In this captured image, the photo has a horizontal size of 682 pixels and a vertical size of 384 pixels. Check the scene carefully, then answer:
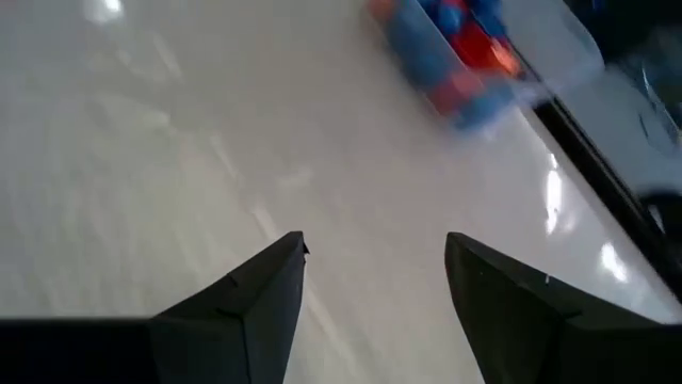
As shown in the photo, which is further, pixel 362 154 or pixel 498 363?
pixel 362 154

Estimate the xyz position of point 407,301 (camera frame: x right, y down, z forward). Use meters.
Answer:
(0.048, 0.078, 0.243)

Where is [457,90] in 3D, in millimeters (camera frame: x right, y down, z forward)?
(101, -85, 293)

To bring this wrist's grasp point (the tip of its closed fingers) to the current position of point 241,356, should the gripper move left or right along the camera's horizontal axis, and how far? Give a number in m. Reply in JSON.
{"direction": "left", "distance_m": 0.027}

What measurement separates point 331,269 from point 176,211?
10.6 centimetres

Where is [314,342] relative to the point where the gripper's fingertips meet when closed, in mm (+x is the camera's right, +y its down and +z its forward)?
(-25, 75, 103)

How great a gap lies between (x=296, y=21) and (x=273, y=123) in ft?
0.372

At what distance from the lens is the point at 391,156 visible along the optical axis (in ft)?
0.947

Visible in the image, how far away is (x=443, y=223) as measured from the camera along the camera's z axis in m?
0.280

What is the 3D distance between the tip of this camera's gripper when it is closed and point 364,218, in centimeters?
14.9

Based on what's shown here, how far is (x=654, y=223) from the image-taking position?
0.348 m

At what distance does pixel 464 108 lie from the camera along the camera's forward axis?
30.0 cm

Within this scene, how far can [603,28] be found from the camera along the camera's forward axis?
2.241 metres

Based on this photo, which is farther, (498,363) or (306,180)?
(306,180)

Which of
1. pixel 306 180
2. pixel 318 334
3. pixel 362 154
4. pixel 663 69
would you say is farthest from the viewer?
pixel 663 69

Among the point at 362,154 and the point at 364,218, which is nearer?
the point at 364,218

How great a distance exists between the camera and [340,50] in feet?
1.039

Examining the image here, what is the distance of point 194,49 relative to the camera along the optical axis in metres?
0.264

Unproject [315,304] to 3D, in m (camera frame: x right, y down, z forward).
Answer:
(-0.014, 0.073, 0.221)

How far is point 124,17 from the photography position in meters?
0.255

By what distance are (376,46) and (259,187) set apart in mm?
190

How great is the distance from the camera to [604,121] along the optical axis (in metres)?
2.031

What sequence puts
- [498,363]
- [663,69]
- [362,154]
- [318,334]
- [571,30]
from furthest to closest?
[663,69] > [571,30] > [362,154] > [318,334] > [498,363]

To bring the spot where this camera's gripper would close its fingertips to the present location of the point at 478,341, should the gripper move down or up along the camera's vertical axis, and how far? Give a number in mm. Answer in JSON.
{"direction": "down", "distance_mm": 20}

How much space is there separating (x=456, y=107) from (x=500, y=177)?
0.262 feet

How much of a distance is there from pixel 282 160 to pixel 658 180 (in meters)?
2.542

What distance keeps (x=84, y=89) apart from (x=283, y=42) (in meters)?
0.153
